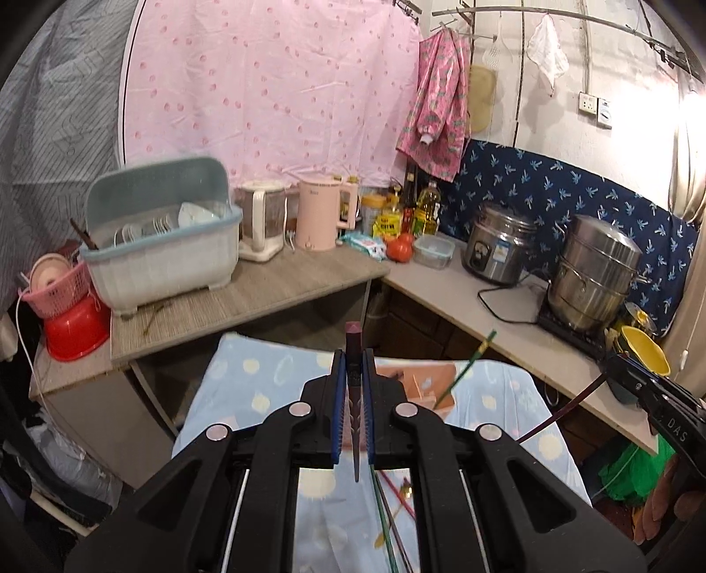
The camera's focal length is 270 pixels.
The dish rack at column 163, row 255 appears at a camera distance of 46.9 cm.
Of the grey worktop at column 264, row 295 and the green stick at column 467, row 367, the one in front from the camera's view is the green stick.
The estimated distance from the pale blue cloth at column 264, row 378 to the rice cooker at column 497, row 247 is 81.7 cm.
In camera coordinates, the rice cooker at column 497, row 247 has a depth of 83.5 cm.
